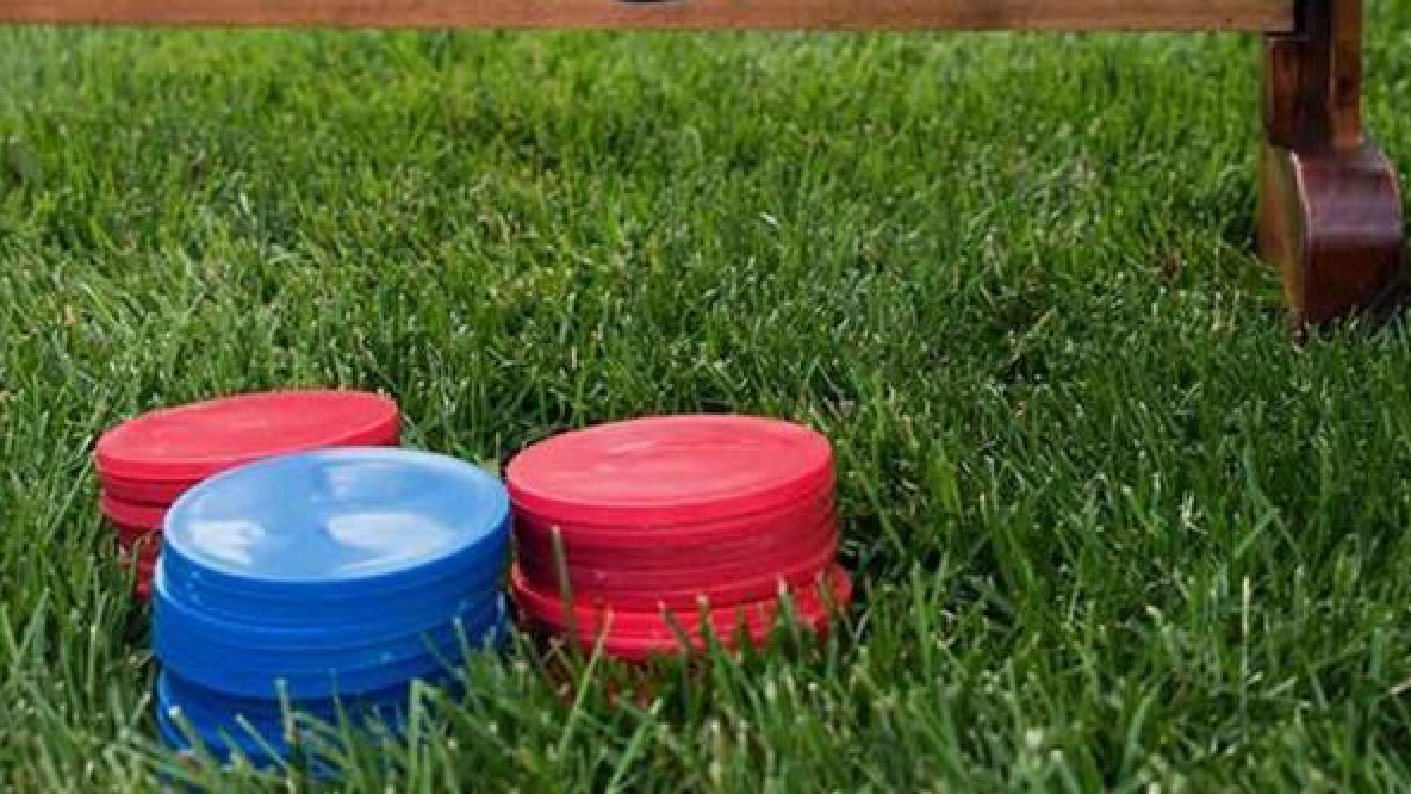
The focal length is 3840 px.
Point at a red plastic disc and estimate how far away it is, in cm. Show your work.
Pixel: (680, 623)
Edges: (532, 625), (847, 604)
Size in the image = √((847 - 532)² + (625 - 604)²) = 316 px
True size ≈ 11.3 cm
Depth = focal length · true size / size in the image = 3840 · 11.3 / 316 = 137.3 cm
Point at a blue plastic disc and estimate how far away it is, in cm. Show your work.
Pixel: (325, 664)
Edges: (163, 666), (504, 640)
Size in the image = √((504 - 163)² + (666 - 640)²) = 342 px
True size ≈ 11.7 cm
Depth = focal length · true size / size in the image = 3840 · 11.7 / 342 = 131.4 cm
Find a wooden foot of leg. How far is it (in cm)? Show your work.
Pixel: (1333, 230)
Edges: (1316, 151), (1350, 313)
Size in the image = √((1350 - 1316)² + (313 - 151)²) = 166 px
True size ≈ 7.8 cm
Depth = focal length · true size / size in the image = 3840 · 7.8 / 166 = 180.4 cm
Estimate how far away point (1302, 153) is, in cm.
189.1
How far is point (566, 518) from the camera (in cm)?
138.6
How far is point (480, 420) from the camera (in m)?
1.676
